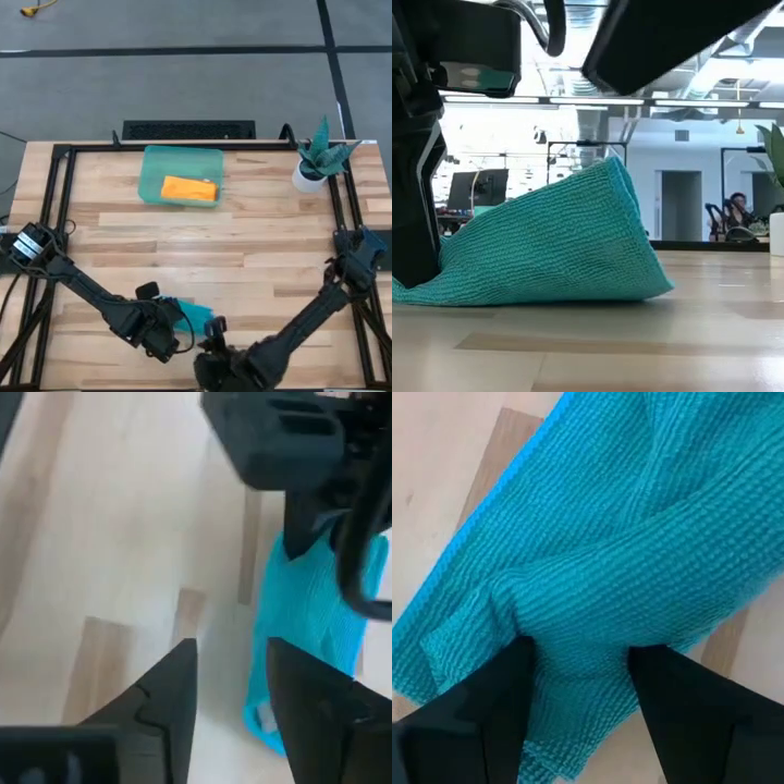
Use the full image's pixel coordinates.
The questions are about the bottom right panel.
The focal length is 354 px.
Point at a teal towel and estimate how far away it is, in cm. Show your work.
Position in the image: (572, 625)
Edge pixels: (536, 431), (717, 623)
Size in pixels = √((717 - 536)² + (623 - 431)²) = 264 px
Real size ≈ 7.1 cm
Distance = focal length × real size / size in pixels = 354 × 7.1 / 264 = 9.5 cm
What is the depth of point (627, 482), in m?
0.10
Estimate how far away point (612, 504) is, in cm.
9.6
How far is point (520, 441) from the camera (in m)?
0.10
